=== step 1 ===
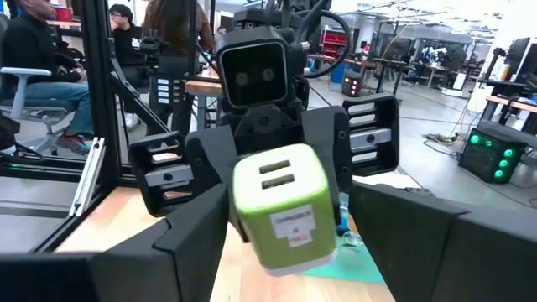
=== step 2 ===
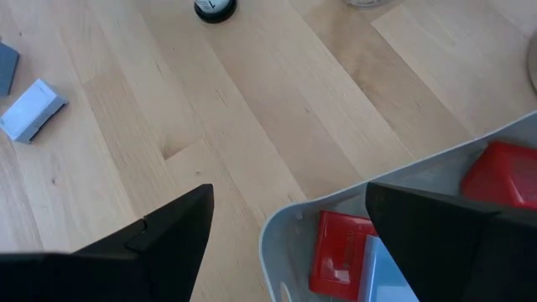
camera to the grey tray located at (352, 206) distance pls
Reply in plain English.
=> The camera is 0.22 m from the grey tray located at (352, 206).
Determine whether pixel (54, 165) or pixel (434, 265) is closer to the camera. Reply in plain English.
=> Pixel (434, 265).
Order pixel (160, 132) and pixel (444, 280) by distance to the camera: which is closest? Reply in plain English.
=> Pretty sure it's pixel (444, 280).
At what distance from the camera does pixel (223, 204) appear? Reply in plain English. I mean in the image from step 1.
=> I'd say 0.10 m.
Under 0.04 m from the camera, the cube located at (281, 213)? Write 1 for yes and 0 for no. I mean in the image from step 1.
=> 0
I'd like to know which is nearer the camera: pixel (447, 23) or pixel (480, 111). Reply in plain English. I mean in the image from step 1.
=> Pixel (480, 111).
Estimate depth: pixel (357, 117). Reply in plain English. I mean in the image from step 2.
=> 0.24 m, roughly.
